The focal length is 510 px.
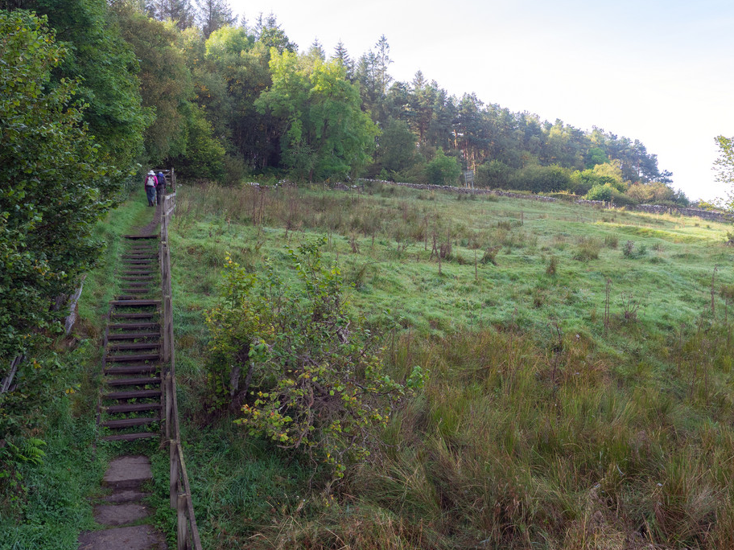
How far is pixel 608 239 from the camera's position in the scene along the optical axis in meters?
24.1

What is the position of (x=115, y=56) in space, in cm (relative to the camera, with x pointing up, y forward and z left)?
(825, 1938, 946)

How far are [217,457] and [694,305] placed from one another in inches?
556

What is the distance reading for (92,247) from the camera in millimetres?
8209

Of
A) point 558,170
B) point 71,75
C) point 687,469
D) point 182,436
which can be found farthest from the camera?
point 558,170

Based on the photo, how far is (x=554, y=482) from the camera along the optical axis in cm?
719

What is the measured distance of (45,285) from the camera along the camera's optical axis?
7.00 m

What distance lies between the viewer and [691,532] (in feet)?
20.9

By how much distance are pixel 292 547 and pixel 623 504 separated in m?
4.40

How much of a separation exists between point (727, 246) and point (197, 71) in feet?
122

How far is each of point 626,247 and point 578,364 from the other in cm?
1307

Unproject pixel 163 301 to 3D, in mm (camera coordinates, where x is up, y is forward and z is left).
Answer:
(-523, 10367, 4034)

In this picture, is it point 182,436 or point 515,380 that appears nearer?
point 182,436

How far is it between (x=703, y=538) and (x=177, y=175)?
35.3 meters

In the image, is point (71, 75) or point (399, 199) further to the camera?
point (399, 199)

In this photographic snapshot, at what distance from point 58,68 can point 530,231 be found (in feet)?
71.0

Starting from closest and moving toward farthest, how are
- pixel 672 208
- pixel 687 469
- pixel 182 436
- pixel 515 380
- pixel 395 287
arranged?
pixel 687 469 < pixel 182 436 < pixel 515 380 < pixel 395 287 < pixel 672 208

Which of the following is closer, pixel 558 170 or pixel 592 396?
pixel 592 396

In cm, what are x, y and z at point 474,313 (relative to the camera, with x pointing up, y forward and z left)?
(-98, 1331, -280)

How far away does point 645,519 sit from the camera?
22.0ft

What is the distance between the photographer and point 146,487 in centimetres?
746

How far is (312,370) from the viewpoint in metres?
6.85

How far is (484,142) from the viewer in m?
75.2
